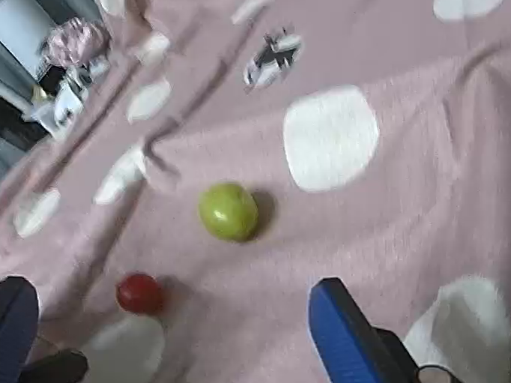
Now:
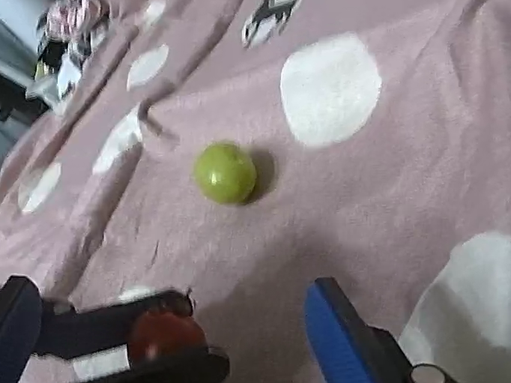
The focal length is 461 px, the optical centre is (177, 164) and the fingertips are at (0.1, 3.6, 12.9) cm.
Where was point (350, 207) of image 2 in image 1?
[345, 249]
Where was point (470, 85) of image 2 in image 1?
[461, 141]
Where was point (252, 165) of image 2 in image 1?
[254, 205]
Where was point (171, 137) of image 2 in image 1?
[175, 173]
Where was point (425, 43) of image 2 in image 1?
[422, 100]
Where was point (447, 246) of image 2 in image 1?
[434, 287]
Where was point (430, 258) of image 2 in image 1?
[418, 297]
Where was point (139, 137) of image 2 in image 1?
[143, 171]
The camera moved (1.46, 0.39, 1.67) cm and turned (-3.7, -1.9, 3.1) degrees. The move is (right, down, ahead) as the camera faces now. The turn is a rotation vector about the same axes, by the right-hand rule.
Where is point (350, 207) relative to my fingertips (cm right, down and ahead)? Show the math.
Match in image 1: (345, 249)
Lens distortion: too large to triangulate
Depth by eye ≈ 20.5 cm
Right of the camera ≈ 8.1 cm
Down from the camera ≈ 2.0 cm
Offset = (right, down, depth) - fingertips = (8.1, 2.0, 20.5) - (0.1, 3.6, 12.9) = (8.0, -1.6, 7.6) cm
Would the fingertips close on that exact spot? no
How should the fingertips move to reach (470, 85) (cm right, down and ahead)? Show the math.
Match in image 1: (461, 141)
Lens distortion: too large to triangulate
Depth by eye ≈ 17.0 cm
Right of the camera ≈ 12.8 cm
Down from the camera ≈ -3.5 cm
Offset = (right, down, depth) - fingertips = (12.8, -3.5, 17.0) - (0.1, 3.6, 12.9) = (12.7, -7.1, 4.1) cm
Would the fingertips close on that exact spot? no
